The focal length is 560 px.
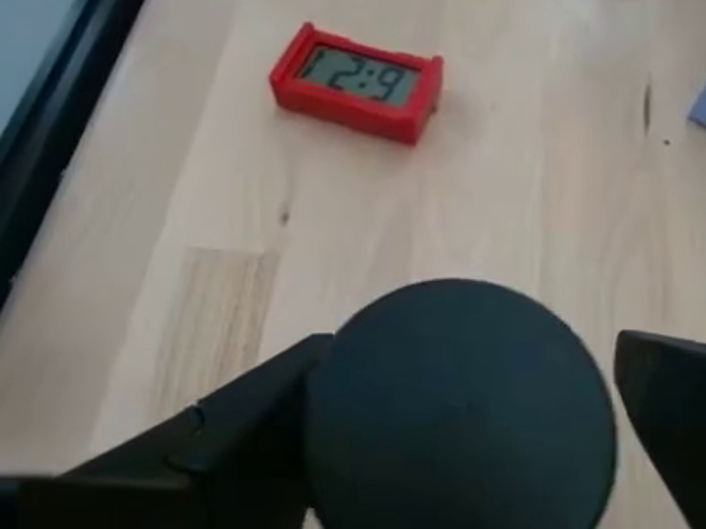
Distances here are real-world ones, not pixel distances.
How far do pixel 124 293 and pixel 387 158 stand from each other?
0.356 feet

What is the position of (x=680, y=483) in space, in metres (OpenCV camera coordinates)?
(0.050, 0.034, 0.081)

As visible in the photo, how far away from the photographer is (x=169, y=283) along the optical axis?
0.21m

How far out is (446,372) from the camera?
0.234ft

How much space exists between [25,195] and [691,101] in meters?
0.27

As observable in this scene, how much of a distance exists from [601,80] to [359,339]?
20.5 centimetres

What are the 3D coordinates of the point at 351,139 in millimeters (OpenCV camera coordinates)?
(0, -50, 230)

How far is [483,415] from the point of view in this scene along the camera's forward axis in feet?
0.23

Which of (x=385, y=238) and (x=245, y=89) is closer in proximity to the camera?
(x=385, y=238)

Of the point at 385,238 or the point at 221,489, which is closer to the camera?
the point at 221,489

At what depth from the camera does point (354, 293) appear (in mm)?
200

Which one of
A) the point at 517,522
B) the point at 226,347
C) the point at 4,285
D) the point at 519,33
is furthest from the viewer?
the point at 519,33

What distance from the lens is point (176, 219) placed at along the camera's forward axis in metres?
0.22

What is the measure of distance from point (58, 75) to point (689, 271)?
27.1cm

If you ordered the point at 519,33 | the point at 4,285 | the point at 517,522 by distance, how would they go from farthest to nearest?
the point at 519,33, the point at 4,285, the point at 517,522

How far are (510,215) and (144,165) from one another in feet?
0.48

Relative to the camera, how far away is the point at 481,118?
8.93 inches

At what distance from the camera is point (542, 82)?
9.13 inches

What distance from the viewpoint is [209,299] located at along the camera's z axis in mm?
207

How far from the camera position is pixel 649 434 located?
8.9 cm

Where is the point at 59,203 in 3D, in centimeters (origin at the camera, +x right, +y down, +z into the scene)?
(-11.2, -2.4, 23.5)

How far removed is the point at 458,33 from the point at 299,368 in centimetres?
20.7

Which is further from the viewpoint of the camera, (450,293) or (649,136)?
(649,136)
